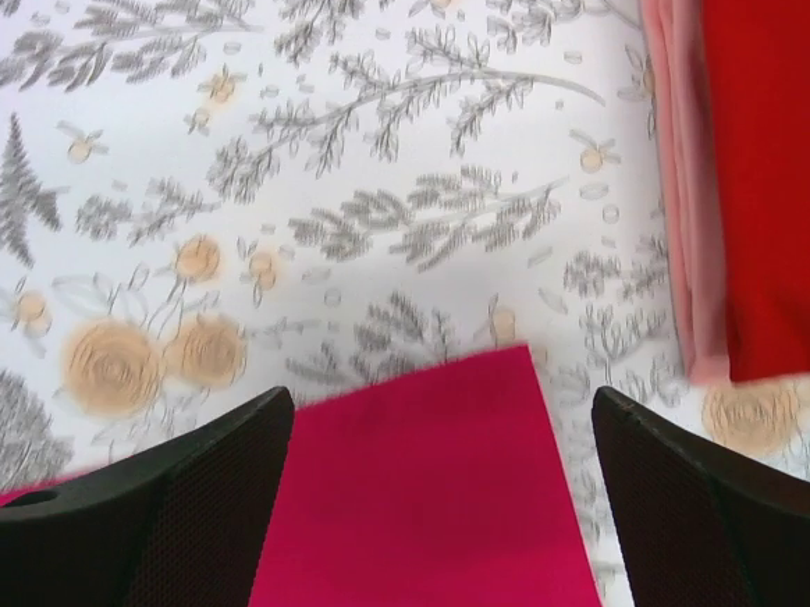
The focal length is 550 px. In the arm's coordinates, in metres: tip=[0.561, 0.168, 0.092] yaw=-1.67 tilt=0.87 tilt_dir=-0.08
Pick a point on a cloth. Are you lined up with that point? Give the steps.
Cloth: at (796, 60)
Going straight down, the gripper lands at: (447, 378)
Offset right in the picture ≈ 0.107 m
Offset up in the picture ≈ 0.102 m
Picture right, in the arm's axes = (cos(yaw), sin(yaw)) = (cos(-1.67), sin(-1.67)) = (-0.099, -0.995)
Picture up, in the arm's axes = (-sin(yaw), cos(yaw)) = (0.995, -0.099)
Move = offset right × picture right + offset up × picture up = 0.107 × (-0.099, -0.995) + 0.102 × (0.995, -0.099) = (0.091, -0.117) m
New position = tip + move = (0.561, 0.168) + (0.091, -0.117) = (0.652, 0.051) m
Length of the move = √(0.091² + (-0.117)²) = 0.148 m
Lined up (within 0.02 m)? 0.148 ≥ 0.02, so no
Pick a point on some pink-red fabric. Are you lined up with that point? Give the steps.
Pink-red fabric: at (425, 539)
Going straight down, the gripper lands at: (447, 378)
Offset right in the picture ≈ -0.008 m
Offset up in the picture ≈ -0.066 m
Picture right, in the arm's axes = (cos(yaw), sin(yaw)) = (cos(-1.67), sin(-1.67)) = (-0.099, -0.995)
Picture up, in the arm's axes = (-sin(yaw), cos(yaw)) = (0.995, -0.099)
Move = offset right × picture right + offset up × picture up = -0.008 × (-0.099, -0.995) + (-0.066) × (0.995, -0.099) = (-0.065, 0.014) m
New position = tip + move = (0.561, 0.168) + (-0.065, 0.014) = (0.496, 0.182) m
Length of the move = √((-0.065)² + 0.014²) = 0.066 m
Lined up (within 0.02 m)? 0.066 ≥ 0.02, so no
